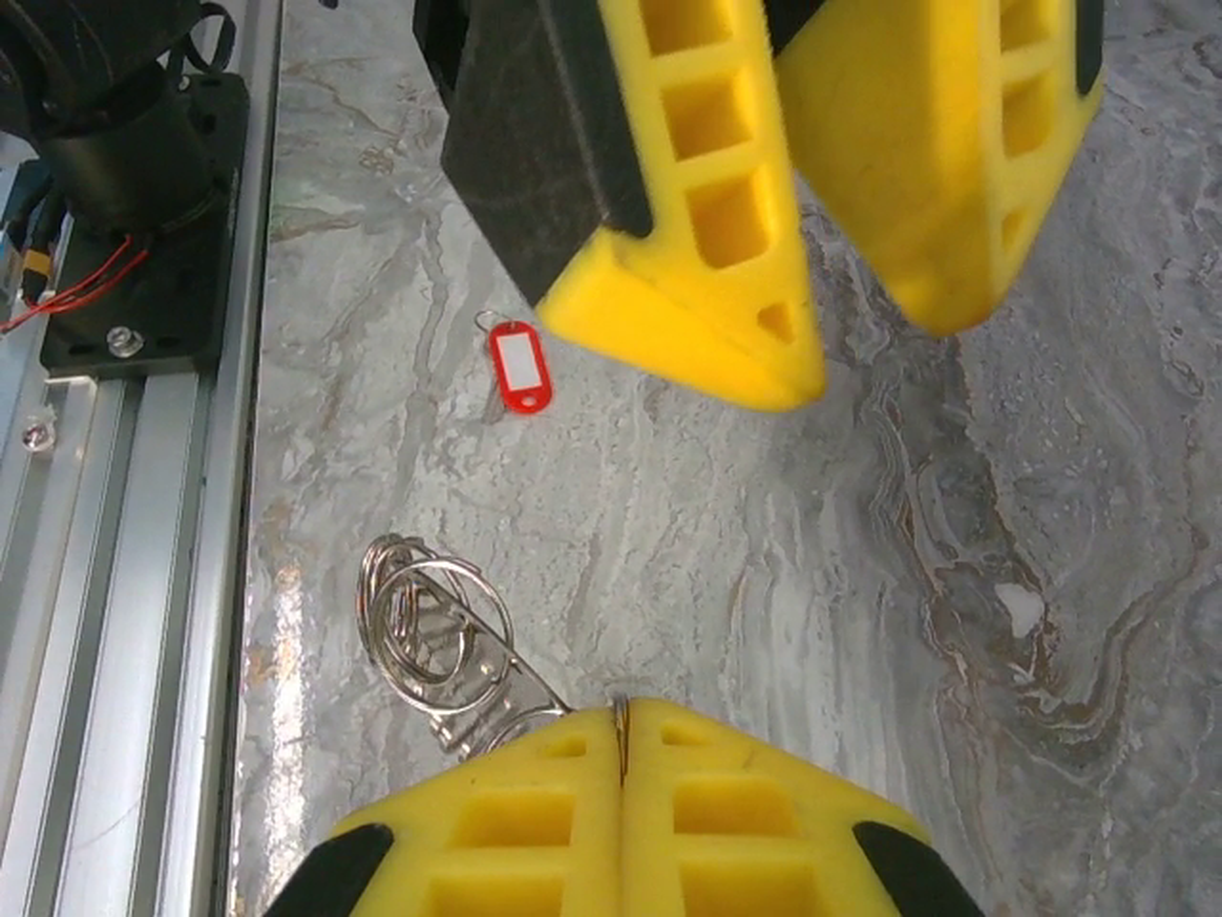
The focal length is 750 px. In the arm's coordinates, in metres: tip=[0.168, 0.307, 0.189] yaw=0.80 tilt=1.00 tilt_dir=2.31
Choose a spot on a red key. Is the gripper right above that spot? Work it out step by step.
Red key: at (516, 363)
Spot straight below the gripper: (578, 854)
Offset right in the image ≈ -0.030 m
Offset up in the image ≈ 0.191 m
Image right, in the arm's axes = (cos(yaw), sin(yaw)) = (cos(0.80), sin(0.80)) = (0.697, 0.717)
Image up, in the arm's axes = (-sin(yaw), cos(yaw)) = (-0.717, 0.697)
Move = offset right × image right + offset up × image up = -0.030 × (0.697, 0.717) + 0.191 × (-0.717, 0.697) = (-0.158, 0.112) m
New position = tip + move = (0.168, 0.307) + (-0.158, 0.112) = (0.010, 0.419) m
Distance to move = √((-0.158)² + 0.112²) = 0.194 m
Lined up (within 0.02 m)? 0.194 ≥ 0.02, so no
